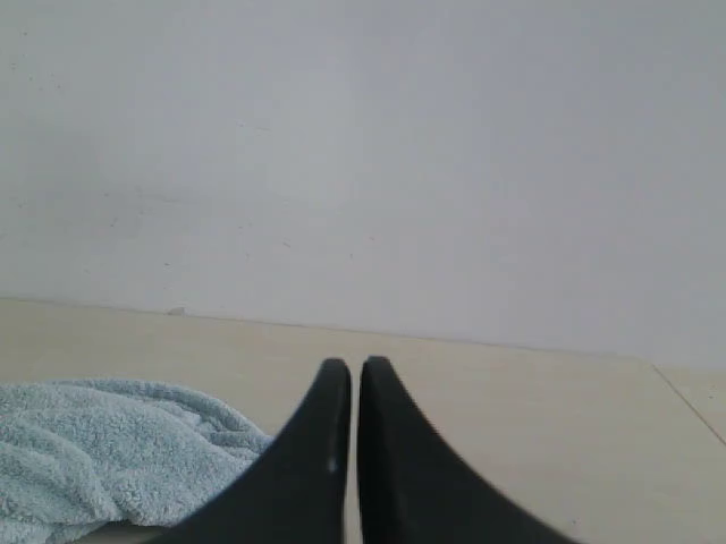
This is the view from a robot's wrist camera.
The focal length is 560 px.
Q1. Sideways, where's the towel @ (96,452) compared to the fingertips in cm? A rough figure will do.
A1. Left: 21 centimetres

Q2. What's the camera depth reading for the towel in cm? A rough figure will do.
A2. 45 centimetres

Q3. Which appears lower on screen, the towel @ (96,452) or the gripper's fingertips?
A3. The towel @ (96,452)

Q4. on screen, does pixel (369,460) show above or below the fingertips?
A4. Below

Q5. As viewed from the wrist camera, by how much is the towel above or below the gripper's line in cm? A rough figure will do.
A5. Down: 24 centimetres

